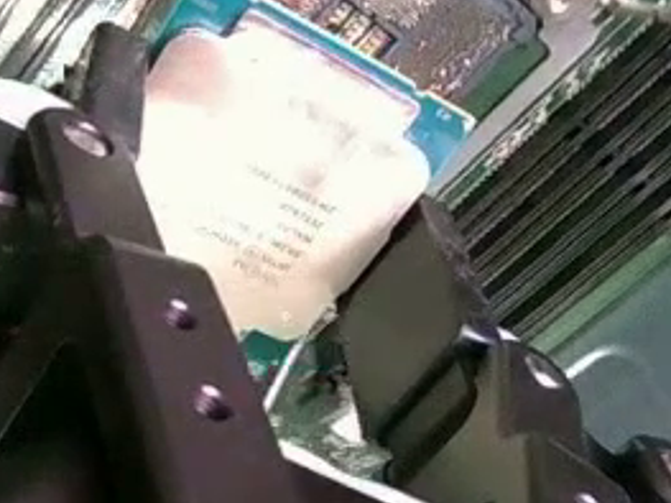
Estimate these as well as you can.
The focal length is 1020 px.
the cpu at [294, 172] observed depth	14.3 centimeters
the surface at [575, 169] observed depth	21.9 centimeters
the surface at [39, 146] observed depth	10.4 centimeters
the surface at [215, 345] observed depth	8.4 centimeters
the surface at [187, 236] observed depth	14.6 centimeters
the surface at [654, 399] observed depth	22.1 centimeters
